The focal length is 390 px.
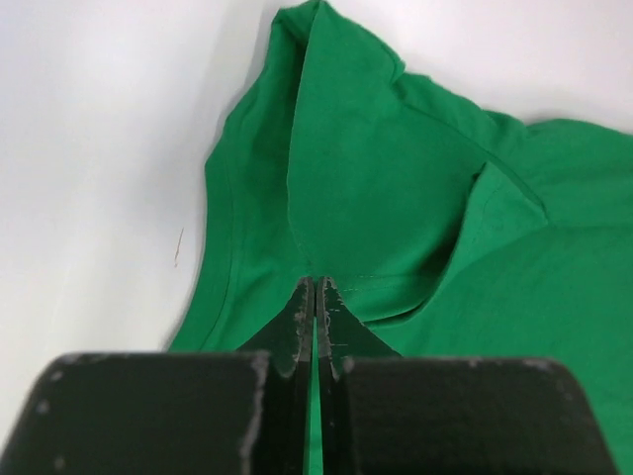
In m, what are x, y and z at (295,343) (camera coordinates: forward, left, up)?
(0.084, 0.005, -0.023)

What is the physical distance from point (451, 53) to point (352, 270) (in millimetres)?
178

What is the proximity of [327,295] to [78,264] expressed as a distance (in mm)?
178

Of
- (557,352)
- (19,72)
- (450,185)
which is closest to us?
(19,72)

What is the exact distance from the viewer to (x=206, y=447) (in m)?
0.03

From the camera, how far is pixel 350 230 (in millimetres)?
260

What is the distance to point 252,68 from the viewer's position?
248 millimetres

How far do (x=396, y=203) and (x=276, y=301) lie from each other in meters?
0.10

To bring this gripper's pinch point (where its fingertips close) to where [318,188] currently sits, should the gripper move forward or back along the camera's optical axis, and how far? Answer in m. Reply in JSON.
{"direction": "forward", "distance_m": 0.096}

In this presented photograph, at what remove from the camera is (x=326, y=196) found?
0.25 meters

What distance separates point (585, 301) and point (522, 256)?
2.94 inches

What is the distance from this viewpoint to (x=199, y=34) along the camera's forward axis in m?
0.24

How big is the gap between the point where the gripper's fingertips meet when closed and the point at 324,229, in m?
0.11

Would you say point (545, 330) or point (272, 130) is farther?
point (545, 330)

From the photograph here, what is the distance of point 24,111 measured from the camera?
0.706ft

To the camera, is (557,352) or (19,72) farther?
(557,352)

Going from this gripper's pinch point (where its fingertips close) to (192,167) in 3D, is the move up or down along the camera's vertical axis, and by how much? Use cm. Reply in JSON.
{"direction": "up", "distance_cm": 6.3}

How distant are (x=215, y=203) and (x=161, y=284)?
0.197 ft

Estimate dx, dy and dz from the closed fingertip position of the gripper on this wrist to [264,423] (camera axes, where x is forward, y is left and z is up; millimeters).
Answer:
(-113, 3, 0)

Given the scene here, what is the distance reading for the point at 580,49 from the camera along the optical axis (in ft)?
1.03

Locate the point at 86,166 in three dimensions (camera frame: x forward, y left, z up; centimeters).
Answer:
(22.4, 13.6, 4.3)

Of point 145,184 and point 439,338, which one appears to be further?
point 439,338

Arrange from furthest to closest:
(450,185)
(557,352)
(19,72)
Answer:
1. (557,352)
2. (450,185)
3. (19,72)

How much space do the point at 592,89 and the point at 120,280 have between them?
388 mm

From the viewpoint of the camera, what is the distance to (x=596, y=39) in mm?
317

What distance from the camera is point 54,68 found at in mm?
219

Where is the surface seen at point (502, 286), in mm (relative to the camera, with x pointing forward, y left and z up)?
(300, -143, -36)
